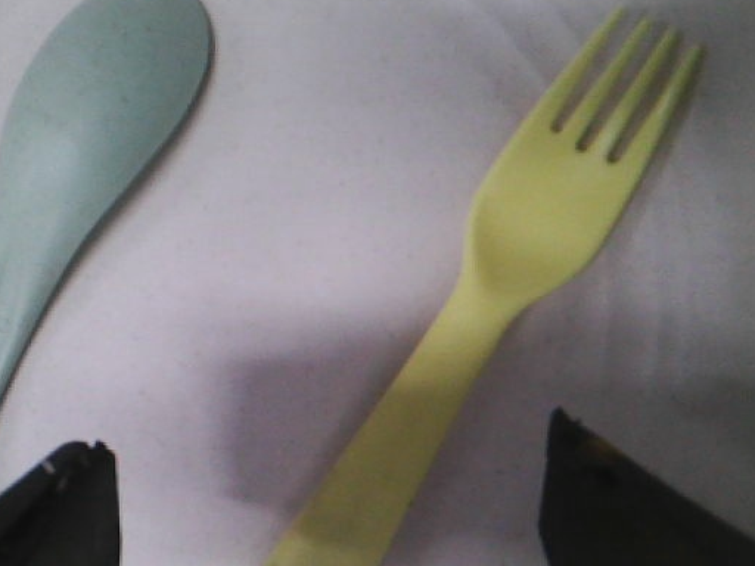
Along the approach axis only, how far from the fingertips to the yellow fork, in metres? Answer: 0.04 m.
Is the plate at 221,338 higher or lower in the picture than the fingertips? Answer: Higher.
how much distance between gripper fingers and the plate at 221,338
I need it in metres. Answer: 0.05 m.
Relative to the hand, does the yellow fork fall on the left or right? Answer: Right.
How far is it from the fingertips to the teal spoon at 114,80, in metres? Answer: 0.09 m.
